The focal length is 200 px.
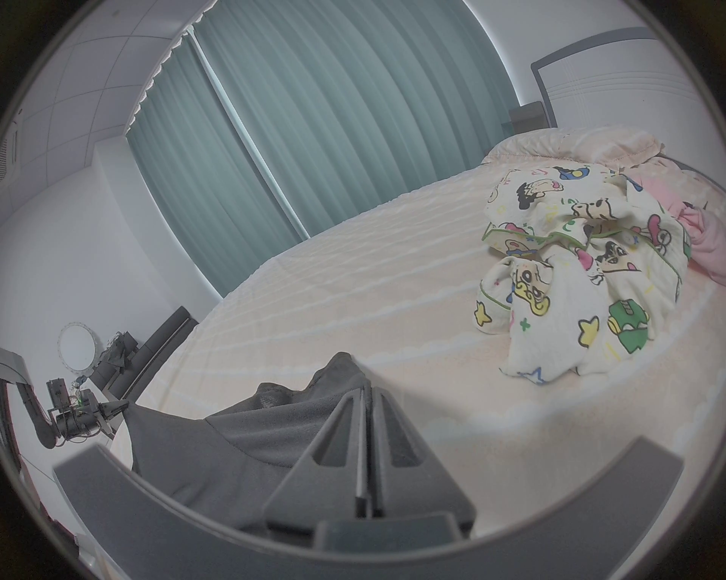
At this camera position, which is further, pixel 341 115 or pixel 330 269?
pixel 341 115

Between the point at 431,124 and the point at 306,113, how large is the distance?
852 millimetres

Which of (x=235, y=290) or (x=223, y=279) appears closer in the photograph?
(x=235, y=290)

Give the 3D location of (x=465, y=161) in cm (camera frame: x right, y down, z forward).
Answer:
(72.5, -90.1, 112.4)

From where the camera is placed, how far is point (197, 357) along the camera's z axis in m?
0.460

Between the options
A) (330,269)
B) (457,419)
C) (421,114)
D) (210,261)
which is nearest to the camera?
(457,419)

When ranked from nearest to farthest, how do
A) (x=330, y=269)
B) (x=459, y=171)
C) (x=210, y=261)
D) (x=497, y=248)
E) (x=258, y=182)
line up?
(x=497, y=248)
(x=330, y=269)
(x=459, y=171)
(x=258, y=182)
(x=210, y=261)

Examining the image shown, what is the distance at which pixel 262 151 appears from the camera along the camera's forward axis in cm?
118.7

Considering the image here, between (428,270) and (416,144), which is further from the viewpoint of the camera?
(416,144)

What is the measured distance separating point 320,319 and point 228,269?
206.2 centimetres

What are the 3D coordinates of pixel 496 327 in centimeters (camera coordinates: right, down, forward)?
(11.4, 3.2, 14.4)

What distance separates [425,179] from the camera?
1.192 meters

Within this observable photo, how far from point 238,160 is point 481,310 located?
1.861 meters

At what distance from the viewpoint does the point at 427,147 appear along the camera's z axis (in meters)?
1.105

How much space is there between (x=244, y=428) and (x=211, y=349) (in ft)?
1.307

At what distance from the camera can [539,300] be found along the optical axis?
0.326 feet

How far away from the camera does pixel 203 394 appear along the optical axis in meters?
0.285

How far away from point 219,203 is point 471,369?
6.804ft

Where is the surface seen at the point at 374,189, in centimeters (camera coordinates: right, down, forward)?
(8.2, -70.0, 126.7)

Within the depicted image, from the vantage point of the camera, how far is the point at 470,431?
0.343 feet

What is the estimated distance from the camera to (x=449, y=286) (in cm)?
23.3

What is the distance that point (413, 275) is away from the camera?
29.1 centimetres

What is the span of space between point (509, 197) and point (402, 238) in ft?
0.843
